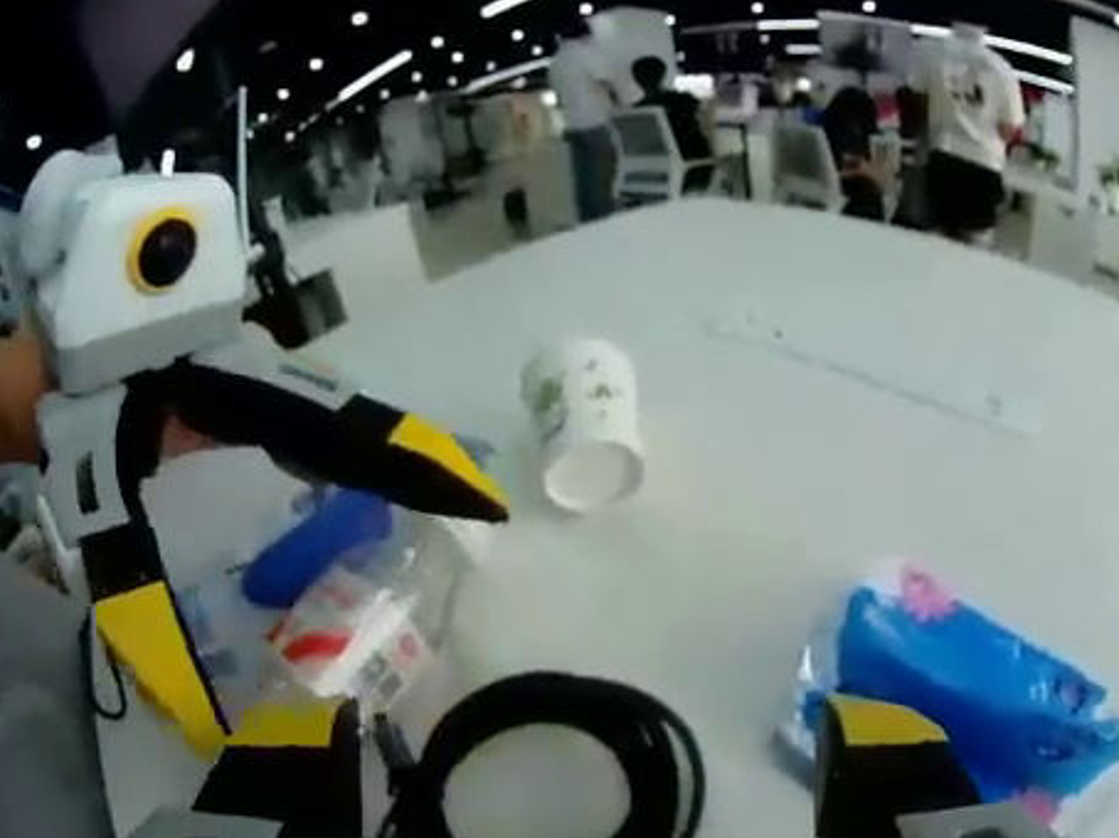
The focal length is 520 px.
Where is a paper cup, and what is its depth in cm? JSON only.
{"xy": [577, 383], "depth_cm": 27.9}
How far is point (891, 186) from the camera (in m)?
1.902
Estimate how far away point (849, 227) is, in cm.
73.0
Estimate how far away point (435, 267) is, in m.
3.711
